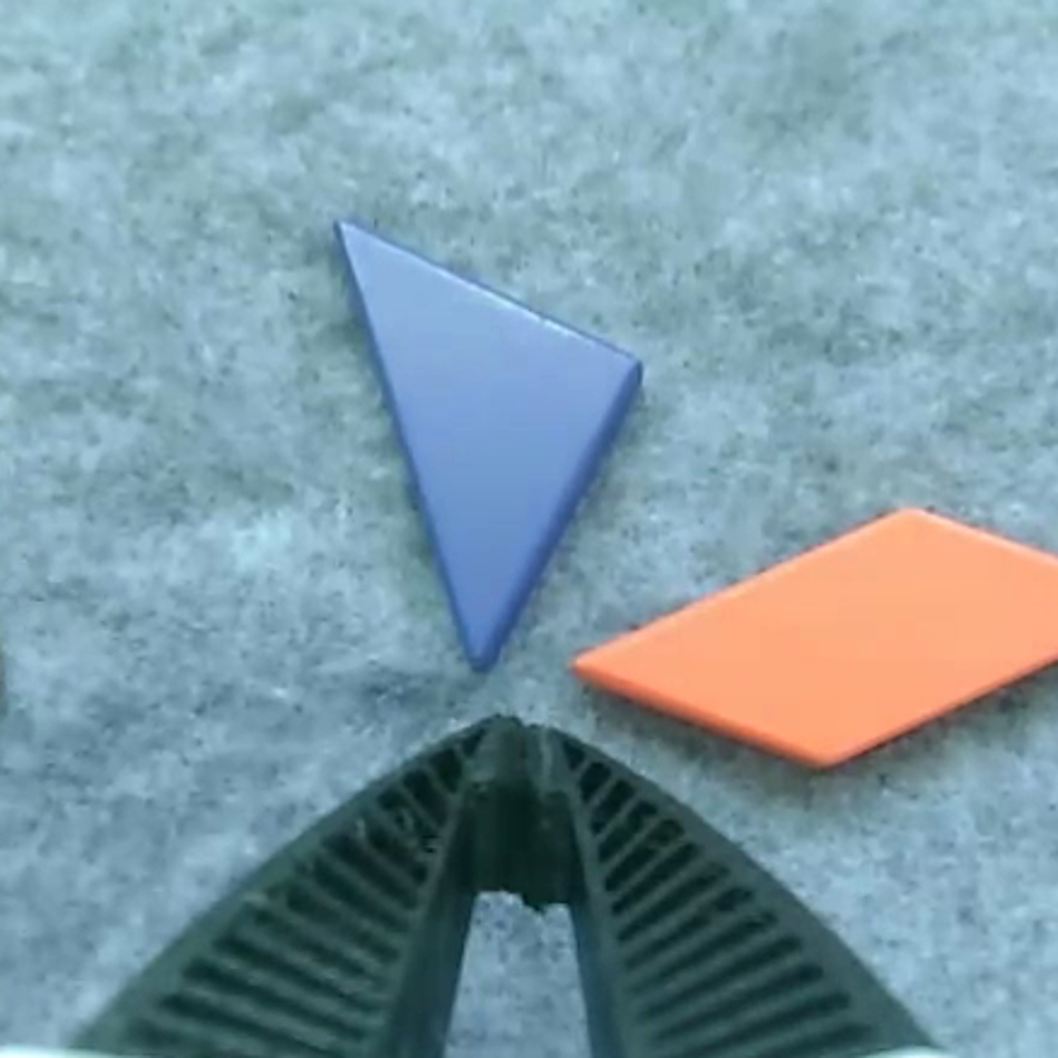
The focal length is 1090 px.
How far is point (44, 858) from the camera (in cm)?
14.0
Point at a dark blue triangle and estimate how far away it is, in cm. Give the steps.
Pixel: (491, 426)
Edges: (401, 448), (641, 373)
Size in pixels = sqrt((641 - 401)^2 + (448 - 373)^2) = 251 px
Real size ≈ 3.3 cm
Depth = focal length * real size / size in pixels = 1090 * 3.3 / 251 = 14.3 cm
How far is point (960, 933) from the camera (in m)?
0.14
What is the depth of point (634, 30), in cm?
16.3
